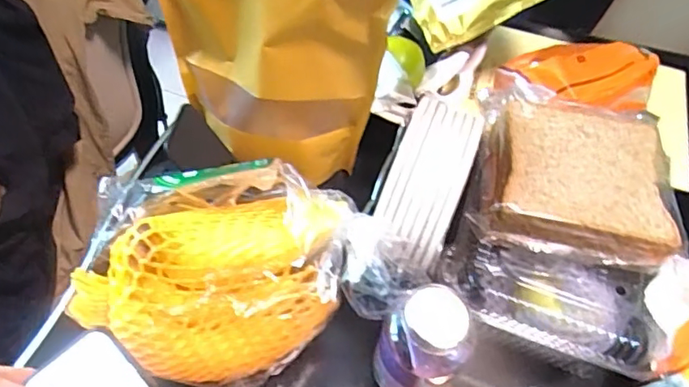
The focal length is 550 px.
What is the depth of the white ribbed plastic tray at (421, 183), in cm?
46.0
